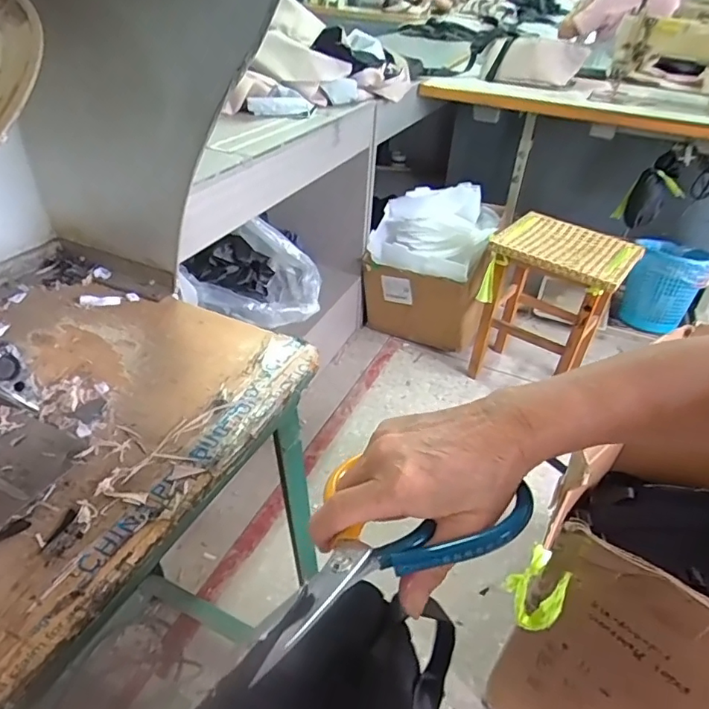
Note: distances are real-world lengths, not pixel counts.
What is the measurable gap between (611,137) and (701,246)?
23.15 inches

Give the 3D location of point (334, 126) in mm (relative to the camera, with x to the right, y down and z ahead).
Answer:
(-49, -566, 1314)

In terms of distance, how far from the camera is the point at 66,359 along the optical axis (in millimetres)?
477

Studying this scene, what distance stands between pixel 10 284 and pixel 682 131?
1.65 m

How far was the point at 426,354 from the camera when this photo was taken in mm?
1870

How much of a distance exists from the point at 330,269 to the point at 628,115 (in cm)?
100.7

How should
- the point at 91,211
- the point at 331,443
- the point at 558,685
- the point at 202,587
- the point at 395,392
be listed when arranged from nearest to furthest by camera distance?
1. the point at 91,211
2. the point at 558,685
3. the point at 202,587
4. the point at 331,443
5. the point at 395,392

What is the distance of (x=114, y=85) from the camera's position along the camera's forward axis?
17.76 inches

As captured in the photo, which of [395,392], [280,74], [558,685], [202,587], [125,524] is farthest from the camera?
[395,392]

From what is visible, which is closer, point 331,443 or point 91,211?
point 91,211

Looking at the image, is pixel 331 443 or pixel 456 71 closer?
pixel 331 443

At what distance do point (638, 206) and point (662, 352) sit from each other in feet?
5.52

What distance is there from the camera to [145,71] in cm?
43.1

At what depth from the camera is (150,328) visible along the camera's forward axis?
20.46 inches

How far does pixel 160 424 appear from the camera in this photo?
413 millimetres

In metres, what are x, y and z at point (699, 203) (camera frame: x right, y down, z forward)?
(1.192, -0.521, 1.823)

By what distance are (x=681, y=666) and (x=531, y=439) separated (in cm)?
47.6

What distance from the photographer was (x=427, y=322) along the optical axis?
1.79 metres

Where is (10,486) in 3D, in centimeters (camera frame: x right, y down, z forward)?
(-23.1, 8.9, 35.5)

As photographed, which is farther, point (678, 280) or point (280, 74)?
point (678, 280)

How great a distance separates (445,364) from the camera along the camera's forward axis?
1828 mm

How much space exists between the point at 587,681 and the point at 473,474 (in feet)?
2.07

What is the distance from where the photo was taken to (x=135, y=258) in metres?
0.57
